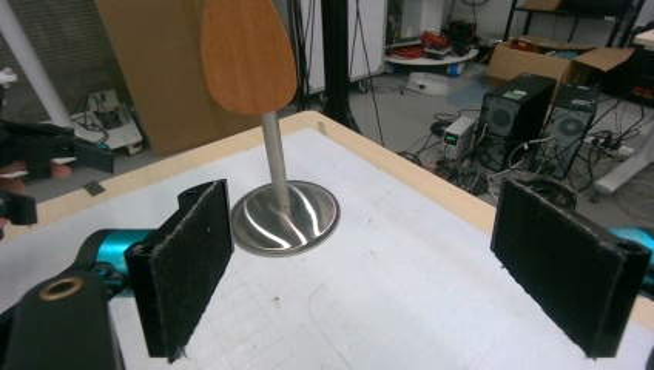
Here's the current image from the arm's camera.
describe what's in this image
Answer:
Two black gripper jaws are open over a white-topped table where a brown wooden paddle-shaped piece rises above a round shiny metal base with a post, with computers, cables and cardboard boxes in the cluttered room behind.
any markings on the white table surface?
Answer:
Yes, there are faint grid lines and some scuffs on it.
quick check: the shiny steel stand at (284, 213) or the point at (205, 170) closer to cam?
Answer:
the shiny steel stand at (284, 213)
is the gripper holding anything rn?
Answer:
No, it's open and empty.
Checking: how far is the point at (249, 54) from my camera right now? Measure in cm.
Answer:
27 cm
